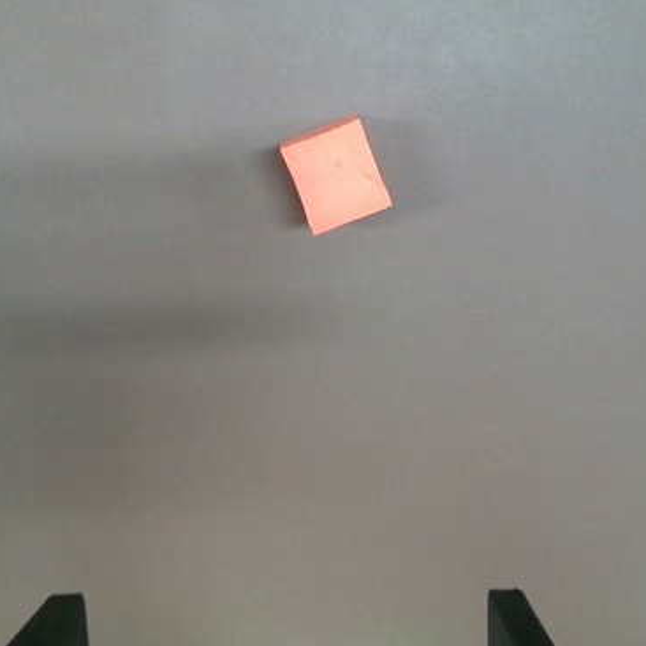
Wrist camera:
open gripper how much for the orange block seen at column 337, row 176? Approximately 5.9 centimeters.
